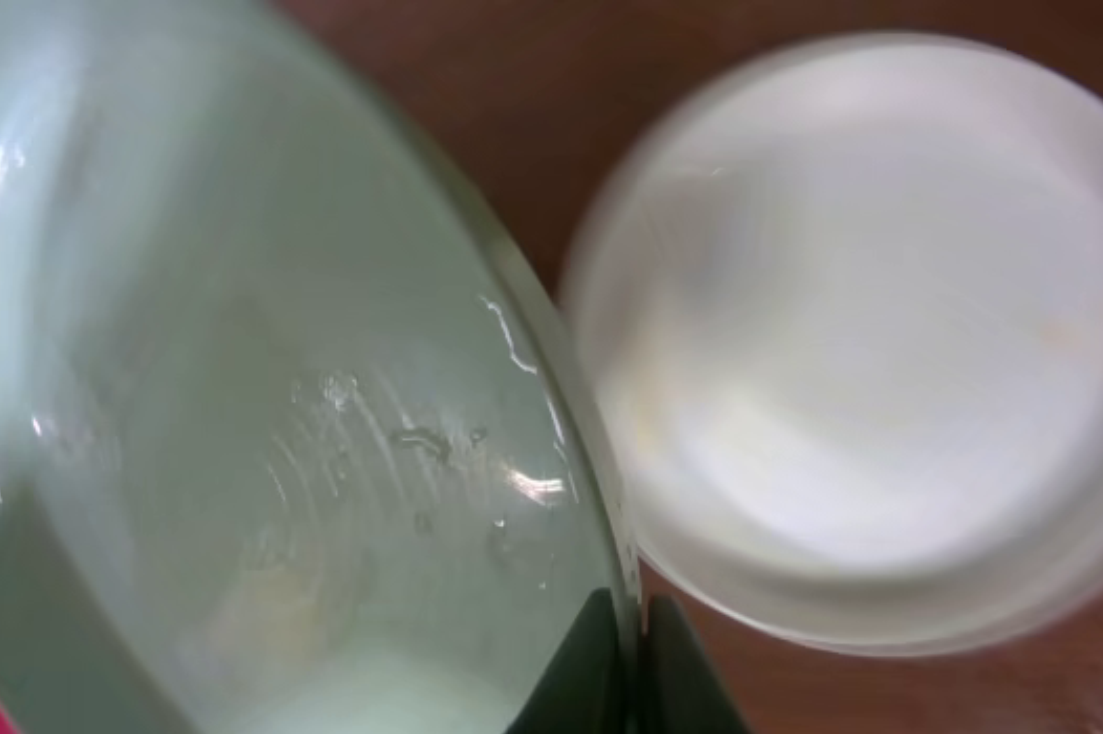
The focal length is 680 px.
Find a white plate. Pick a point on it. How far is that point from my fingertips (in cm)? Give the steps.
Where the fingertips would meet: pixel (630, 624), depth ≈ 9.5 cm
White plate: pixel (900, 336), depth ≈ 21.8 cm
Ahead = object depth - fingertip depth = 21.8 - 9.5 = 12.3 cm
Right of the fingertips ≈ 8.6 cm
Down from the fingertips ≈ -4.7 cm
Distance = sqrt(ahead^2 + right^2 + down^2) = sqrt(12.3^2 + 8.6^2 + (-4.7)^2) = 15.7 cm
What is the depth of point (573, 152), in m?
0.285
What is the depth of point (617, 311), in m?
0.254
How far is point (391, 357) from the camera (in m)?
0.113
